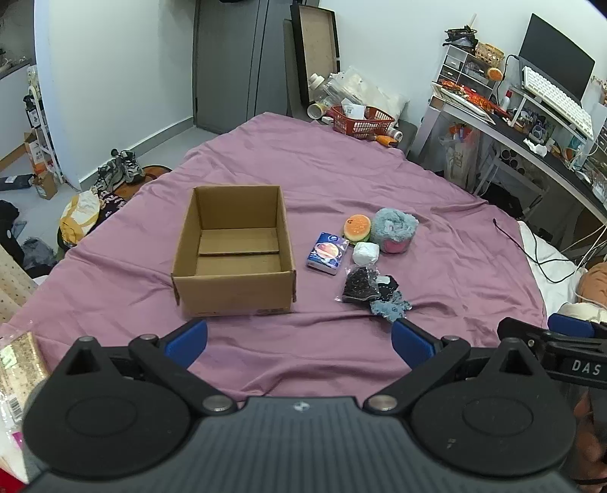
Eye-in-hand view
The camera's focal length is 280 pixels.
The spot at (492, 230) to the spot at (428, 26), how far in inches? 34.4
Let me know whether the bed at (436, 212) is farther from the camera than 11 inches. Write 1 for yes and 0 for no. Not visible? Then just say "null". 1
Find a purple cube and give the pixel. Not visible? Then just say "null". null
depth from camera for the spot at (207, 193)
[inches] 17.8
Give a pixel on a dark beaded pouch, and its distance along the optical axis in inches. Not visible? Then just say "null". (359, 284), 16.1 inches
